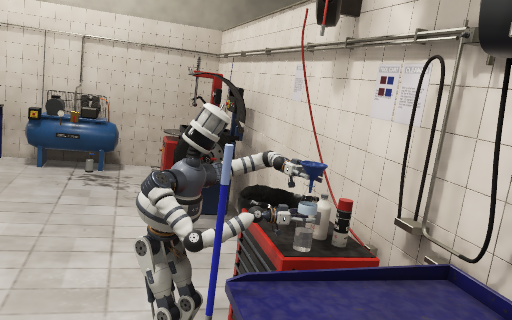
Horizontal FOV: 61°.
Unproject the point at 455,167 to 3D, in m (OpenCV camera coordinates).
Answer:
(0.829, 0.031, 1.812)

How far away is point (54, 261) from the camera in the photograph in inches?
128.35

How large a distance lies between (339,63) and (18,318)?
8.194 feet

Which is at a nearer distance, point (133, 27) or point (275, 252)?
point (275, 252)

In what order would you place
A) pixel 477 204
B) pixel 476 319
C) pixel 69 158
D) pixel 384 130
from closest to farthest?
pixel 476 319
pixel 477 204
pixel 384 130
pixel 69 158

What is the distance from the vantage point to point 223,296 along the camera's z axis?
10.081 feet

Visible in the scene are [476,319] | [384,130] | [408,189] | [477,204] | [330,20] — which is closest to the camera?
[476,319]

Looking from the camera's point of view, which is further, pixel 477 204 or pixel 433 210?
pixel 433 210

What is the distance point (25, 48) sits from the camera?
6.012 metres

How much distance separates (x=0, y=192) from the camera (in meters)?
4.654

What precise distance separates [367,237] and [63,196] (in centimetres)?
363.3

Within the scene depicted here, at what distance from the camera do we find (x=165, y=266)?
2.046 meters

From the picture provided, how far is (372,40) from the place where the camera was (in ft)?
7.899

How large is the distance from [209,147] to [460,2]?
124.4cm

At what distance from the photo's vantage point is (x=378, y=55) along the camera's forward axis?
96.01 inches

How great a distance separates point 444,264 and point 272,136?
2556mm

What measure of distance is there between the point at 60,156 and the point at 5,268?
11.934 feet

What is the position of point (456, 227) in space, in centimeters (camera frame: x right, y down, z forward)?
(82.0, 27.6, 178.2)

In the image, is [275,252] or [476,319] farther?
[275,252]

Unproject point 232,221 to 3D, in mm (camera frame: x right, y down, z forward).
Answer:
(-94, 245, 1739)

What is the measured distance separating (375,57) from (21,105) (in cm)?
542.4

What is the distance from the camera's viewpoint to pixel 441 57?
182.3 centimetres

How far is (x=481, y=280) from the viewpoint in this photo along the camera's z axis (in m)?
1.641
